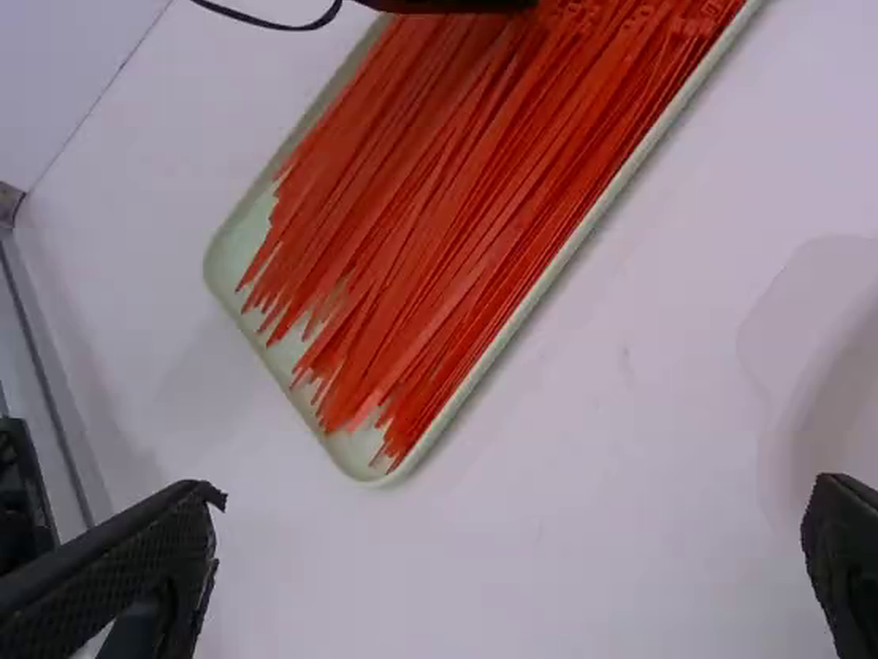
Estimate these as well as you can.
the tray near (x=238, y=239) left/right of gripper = left
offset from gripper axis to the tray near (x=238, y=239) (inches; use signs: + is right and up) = [-7.8, -3.7]
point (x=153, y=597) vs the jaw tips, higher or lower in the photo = lower
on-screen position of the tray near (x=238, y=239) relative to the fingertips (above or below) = above
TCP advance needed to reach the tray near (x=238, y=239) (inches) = 13.7
